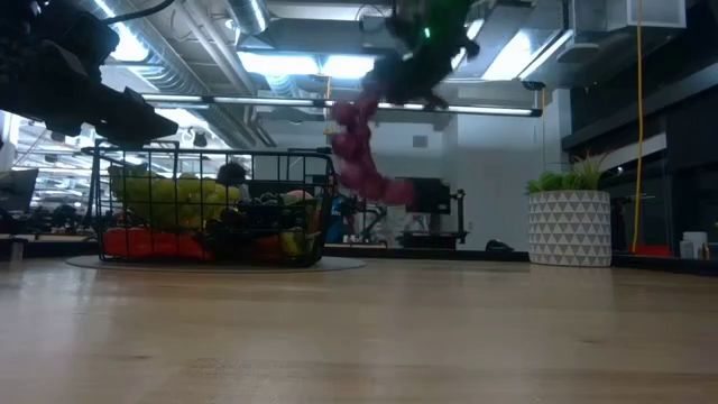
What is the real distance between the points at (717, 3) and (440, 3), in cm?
30.8
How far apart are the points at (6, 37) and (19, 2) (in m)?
0.10
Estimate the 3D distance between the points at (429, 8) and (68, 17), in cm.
39.1
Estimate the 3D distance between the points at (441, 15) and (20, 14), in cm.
44.5
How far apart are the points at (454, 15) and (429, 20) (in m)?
0.04
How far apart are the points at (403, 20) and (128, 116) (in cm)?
39.1
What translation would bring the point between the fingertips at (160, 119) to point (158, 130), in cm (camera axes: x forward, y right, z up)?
2.3, -1.5, -0.6
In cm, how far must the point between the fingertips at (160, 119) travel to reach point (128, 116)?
3.1
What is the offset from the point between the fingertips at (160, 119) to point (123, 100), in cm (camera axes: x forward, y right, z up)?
-2.9, -1.5, 0.9
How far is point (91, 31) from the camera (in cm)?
33.9
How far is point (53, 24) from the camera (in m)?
0.32
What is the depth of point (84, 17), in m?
0.33
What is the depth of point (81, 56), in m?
0.34
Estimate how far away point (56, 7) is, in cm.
31.8
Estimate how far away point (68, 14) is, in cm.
31.7
